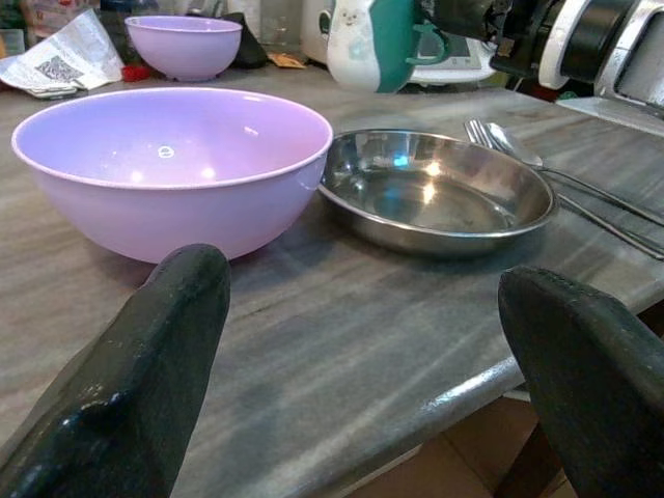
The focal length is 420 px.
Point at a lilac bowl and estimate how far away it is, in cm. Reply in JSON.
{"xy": [192, 52], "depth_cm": 49.6}
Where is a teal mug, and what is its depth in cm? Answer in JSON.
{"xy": [375, 33], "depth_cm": 29.2}
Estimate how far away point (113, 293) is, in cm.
19.7
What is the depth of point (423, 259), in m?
0.238
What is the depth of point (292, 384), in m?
0.164
